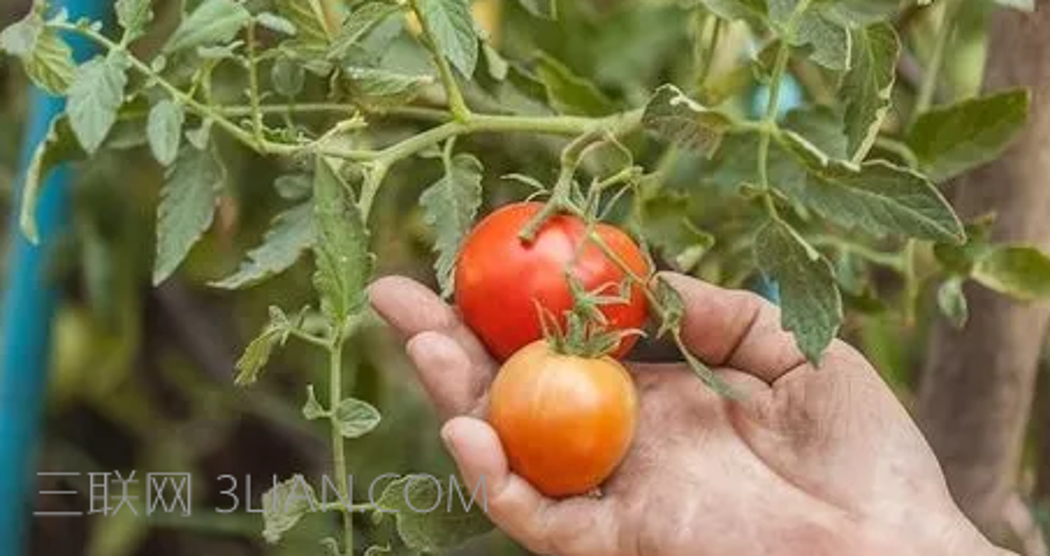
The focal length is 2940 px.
Does the width of the orange tomato @ 564,418 exceed 2 cm?
(a) Yes (b) No
a
Tell me how far into the scene the red tomato @ 541,276 sits, measured from the camera.
(a) 186.3 cm (b) 93.2 cm (c) 131.8 cm (d) 65.9 cm
b
Tell me how long the tomato cluster is, end to end.
(a) 4.5 cm (b) 9.3 cm
b
How long is it, the red tomato @ 541,276?
(a) 6.1 cm (b) 11.4 cm
a
How far away from the viewer does the tomato cluster sit?
(a) 90.6 cm (b) 167.7 cm
a
